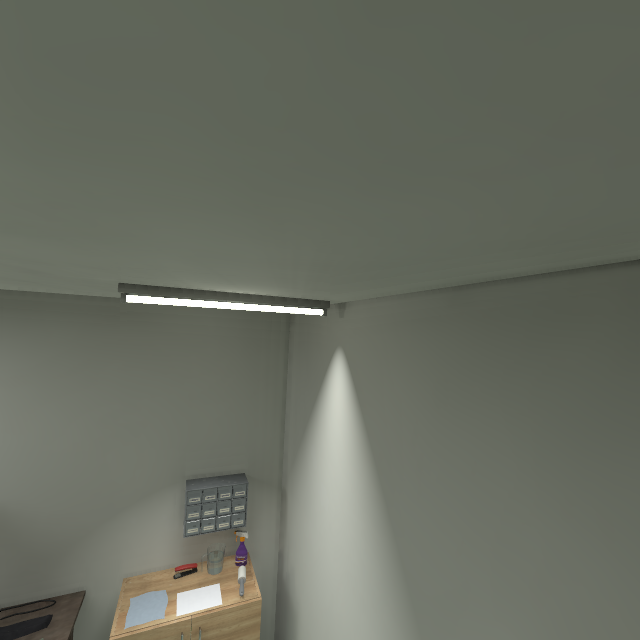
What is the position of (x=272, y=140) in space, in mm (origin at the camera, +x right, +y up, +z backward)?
(-40, 153, -280)

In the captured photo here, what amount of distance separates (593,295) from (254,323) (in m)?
2.077

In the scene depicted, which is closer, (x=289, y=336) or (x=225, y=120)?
(x=225, y=120)

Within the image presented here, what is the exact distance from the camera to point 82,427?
2.040m

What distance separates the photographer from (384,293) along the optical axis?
50.25 inches

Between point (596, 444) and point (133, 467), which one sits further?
point (133, 467)

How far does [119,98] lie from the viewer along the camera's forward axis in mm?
236

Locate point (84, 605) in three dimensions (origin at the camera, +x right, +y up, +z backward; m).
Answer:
(-1.456, -1.765, -2.030)

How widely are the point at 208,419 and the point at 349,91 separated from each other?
2414 mm

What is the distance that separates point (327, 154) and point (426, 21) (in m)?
0.138

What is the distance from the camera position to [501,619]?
813 millimetres

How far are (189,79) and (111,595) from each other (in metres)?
2.944

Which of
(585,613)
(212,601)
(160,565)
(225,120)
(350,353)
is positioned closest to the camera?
(225,120)

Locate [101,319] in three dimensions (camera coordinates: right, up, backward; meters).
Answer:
(-1.389, 0.003, -2.088)

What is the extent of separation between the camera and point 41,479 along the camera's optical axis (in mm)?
1958

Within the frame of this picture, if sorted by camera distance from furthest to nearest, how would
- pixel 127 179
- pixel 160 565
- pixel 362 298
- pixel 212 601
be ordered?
pixel 160 565 > pixel 212 601 > pixel 362 298 > pixel 127 179

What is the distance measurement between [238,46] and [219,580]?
2.746 m

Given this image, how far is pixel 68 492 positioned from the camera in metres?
2.008

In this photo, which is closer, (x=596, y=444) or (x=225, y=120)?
(x=225, y=120)

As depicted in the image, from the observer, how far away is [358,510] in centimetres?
146.5

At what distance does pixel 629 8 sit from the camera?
157 millimetres

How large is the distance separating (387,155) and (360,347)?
127.3 cm

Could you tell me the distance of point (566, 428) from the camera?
2.303 ft
